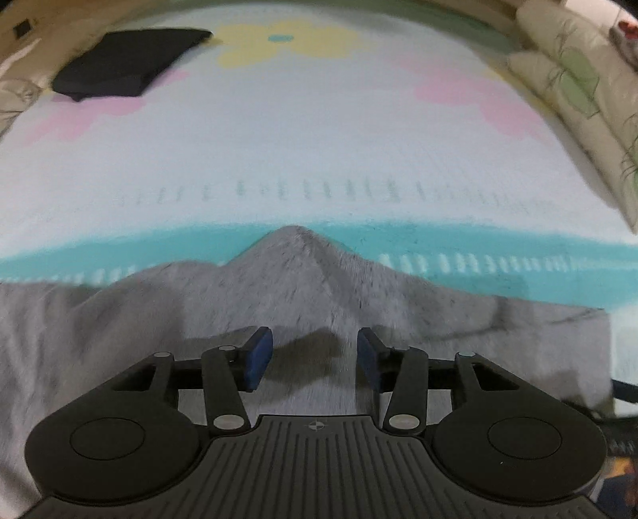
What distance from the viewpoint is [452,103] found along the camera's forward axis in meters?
0.36

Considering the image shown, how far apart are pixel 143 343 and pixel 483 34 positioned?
1.29 metres

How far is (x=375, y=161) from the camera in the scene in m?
0.27

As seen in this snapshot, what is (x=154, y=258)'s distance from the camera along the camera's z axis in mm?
199

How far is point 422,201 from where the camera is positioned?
25.6cm

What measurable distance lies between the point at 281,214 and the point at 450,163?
197 mm

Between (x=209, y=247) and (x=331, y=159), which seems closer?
(x=209, y=247)

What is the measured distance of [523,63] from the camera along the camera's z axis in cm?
49.5

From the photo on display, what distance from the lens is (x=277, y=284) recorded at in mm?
161

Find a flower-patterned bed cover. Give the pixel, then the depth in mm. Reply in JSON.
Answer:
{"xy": [319, 140], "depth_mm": 277}

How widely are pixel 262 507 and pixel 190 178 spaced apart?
0.826 feet

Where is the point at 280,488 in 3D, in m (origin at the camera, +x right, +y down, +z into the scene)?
(-0.006, 0.041, 0.045)

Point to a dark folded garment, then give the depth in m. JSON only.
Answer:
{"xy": [128, 60], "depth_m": 0.307}

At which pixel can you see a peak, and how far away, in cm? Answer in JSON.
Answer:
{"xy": [297, 240], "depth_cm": 18.2}

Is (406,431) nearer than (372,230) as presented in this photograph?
Yes

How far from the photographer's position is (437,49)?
496 mm

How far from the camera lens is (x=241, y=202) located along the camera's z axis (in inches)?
9.10

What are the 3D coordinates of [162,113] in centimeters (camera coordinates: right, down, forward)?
(-17.6, -17.8, 28.0)

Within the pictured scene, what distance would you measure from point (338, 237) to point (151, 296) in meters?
0.14

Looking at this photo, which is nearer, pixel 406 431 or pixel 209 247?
pixel 406 431
